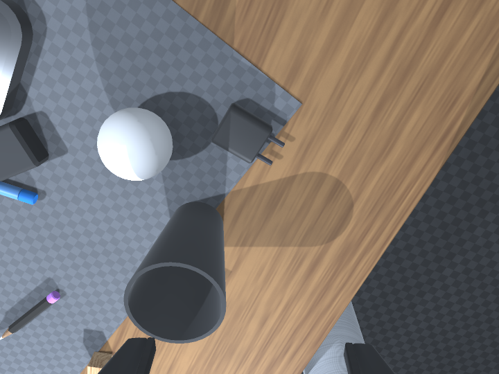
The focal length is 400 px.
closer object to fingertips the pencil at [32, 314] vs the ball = ball
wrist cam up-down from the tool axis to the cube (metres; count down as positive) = 0.258
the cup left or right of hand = left
